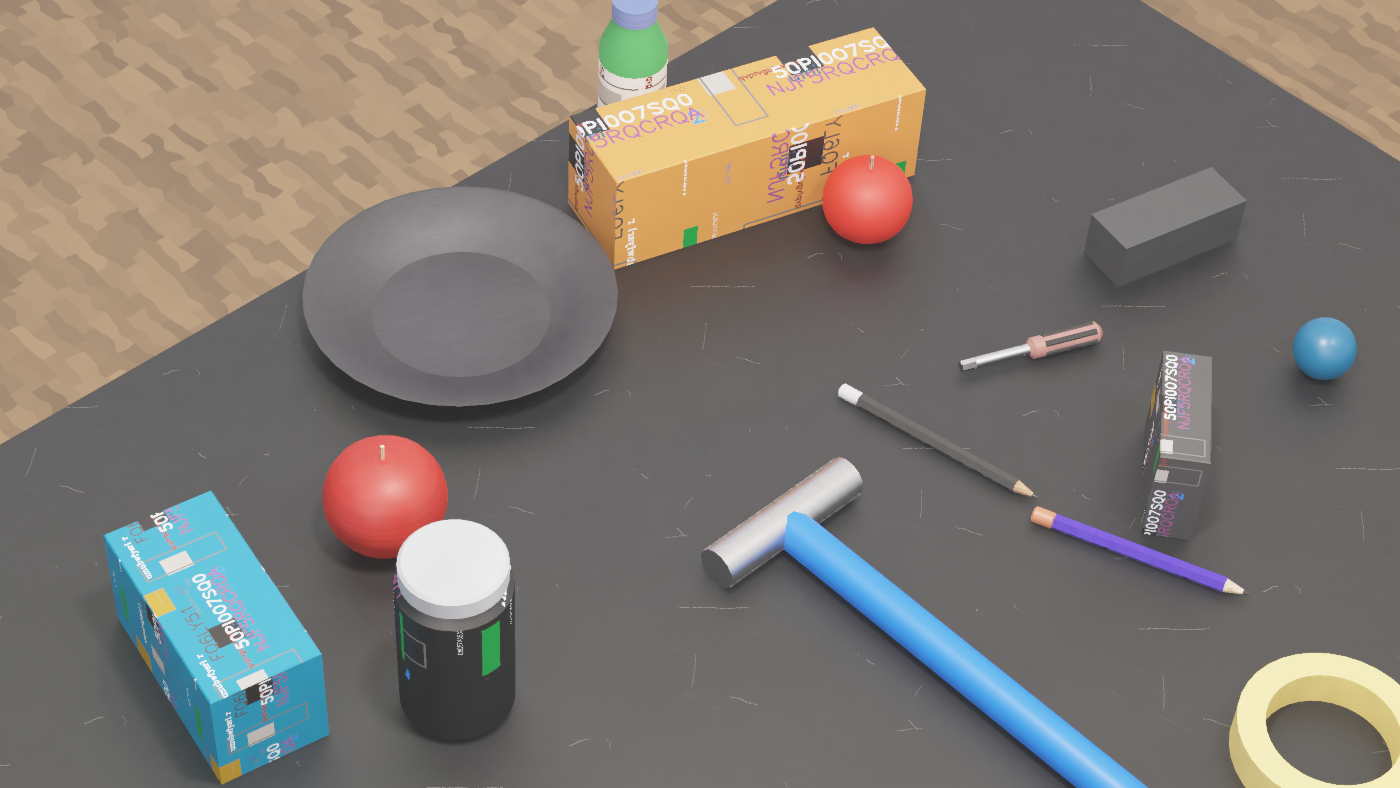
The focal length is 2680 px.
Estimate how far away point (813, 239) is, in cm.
178.8
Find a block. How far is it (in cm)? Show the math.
Location: (1164, 226)
Edge pixels: (1089, 256), (1240, 196)
Size in pixels = sqrt((1240 - 1089)**2 + (256 - 196)**2) = 162 px
Real size ~ 10.9 cm
Depth = focal length * real size / size in pixels = 2680 * 10.9 / 162 = 180.3 cm
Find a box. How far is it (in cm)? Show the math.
Location: (1177, 445)
Edge pixels: (1174, 537), (1180, 353)
Size in pixels = sqrt((1180 - 1174)**2 + (537 - 353)**2) = 184 px
Real size ~ 11.2 cm
Depth = focal length * real size / size in pixels = 2680 * 11.2 / 184 = 163.1 cm
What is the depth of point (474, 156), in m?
3.058
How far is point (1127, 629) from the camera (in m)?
1.570
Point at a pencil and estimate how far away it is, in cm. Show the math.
Location: (1135, 551)
Edge pixels: (1032, 513), (1248, 594)
Size in pixels = sqrt((1248 - 1032)**2 + (594 - 513)**2) = 231 px
Real size ~ 13.6 cm
Depth = focal length * real size / size in pixels = 2680 * 13.6 / 231 = 157.8 cm
